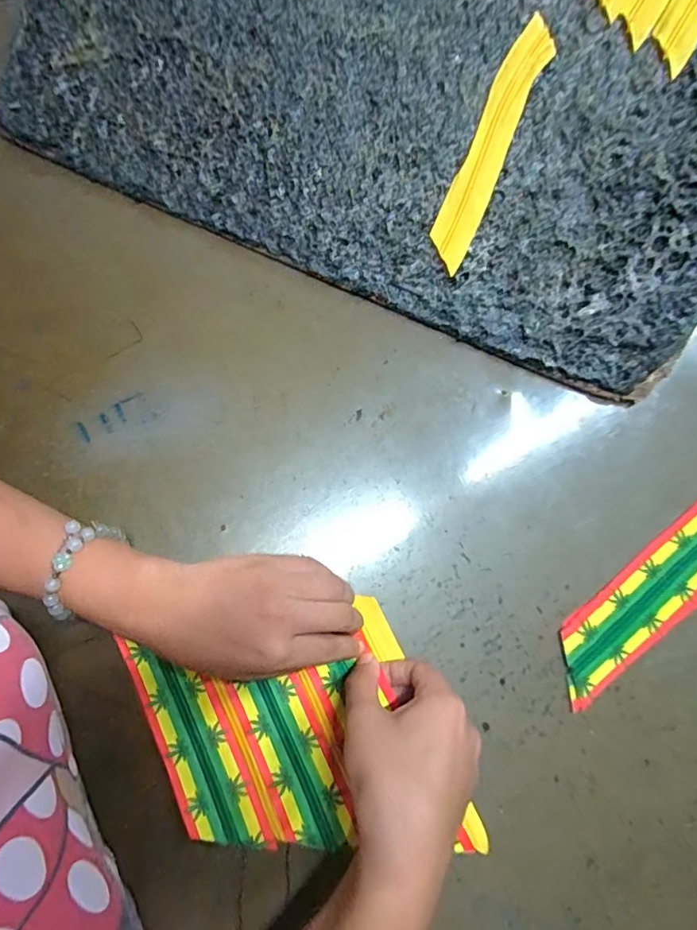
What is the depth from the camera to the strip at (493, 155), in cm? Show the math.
Edges: (545, 22), (440, 261)
Physical span across the view ≈ 19.1 cm
Span in pixels = √((545 - 440)² + (261 - 22)²) = 261 px
Focal length ≈ 480 px
Distance from the camera = focal length × physical span / span in pixels = 480 × 19.1 / 261 = 35.1 cm
